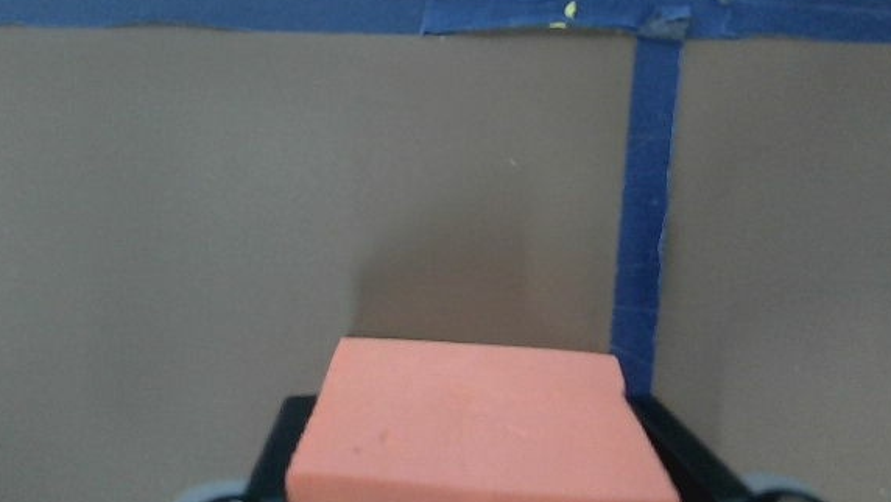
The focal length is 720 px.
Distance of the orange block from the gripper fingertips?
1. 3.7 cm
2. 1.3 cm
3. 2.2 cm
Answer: 1.
